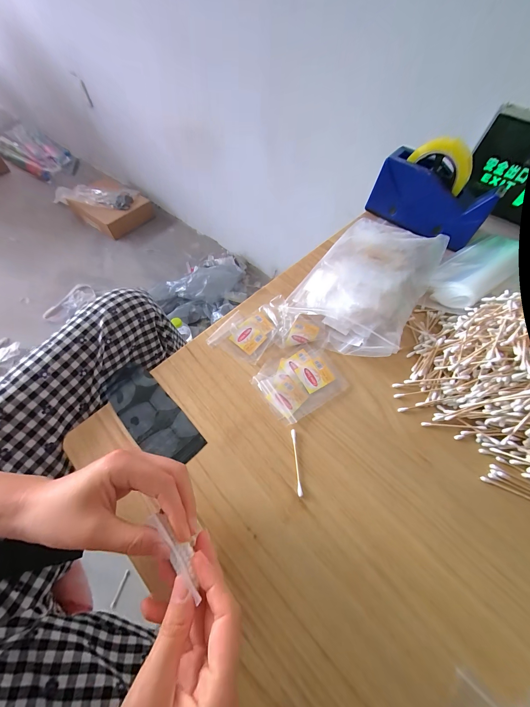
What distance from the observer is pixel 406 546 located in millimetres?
258

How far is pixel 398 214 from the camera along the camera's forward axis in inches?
19.49

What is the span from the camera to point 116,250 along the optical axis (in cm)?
119.0

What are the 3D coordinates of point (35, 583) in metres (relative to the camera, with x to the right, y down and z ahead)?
(-0.232, 0.232, 0.255)

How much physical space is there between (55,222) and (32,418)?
1483 millimetres

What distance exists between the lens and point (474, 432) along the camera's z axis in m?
0.308

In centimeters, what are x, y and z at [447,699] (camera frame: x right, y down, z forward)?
(15.0, 28.5, 20.7)

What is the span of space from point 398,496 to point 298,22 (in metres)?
0.554

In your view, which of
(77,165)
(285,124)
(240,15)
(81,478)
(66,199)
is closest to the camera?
(81,478)

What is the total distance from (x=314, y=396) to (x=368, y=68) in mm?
589

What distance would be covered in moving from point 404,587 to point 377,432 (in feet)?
0.476

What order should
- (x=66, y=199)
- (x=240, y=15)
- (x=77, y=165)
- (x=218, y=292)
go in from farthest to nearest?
(x=77, y=165)
(x=66, y=199)
(x=218, y=292)
(x=240, y=15)

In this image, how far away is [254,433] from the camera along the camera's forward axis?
1.015 feet

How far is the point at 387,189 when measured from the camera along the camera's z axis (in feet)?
1.591

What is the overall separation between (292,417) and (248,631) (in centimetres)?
19.9

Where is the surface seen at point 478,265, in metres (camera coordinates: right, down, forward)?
(0.341, -0.141, 0.402)

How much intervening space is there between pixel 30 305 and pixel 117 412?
3.662 feet

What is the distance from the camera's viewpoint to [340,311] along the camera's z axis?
0.352m

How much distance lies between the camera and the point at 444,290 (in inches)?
15.47

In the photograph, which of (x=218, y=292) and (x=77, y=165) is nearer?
(x=218, y=292)

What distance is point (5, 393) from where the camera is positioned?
28.7 cm

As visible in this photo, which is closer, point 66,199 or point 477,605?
point 477,605

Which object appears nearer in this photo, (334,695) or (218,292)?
(334,695)
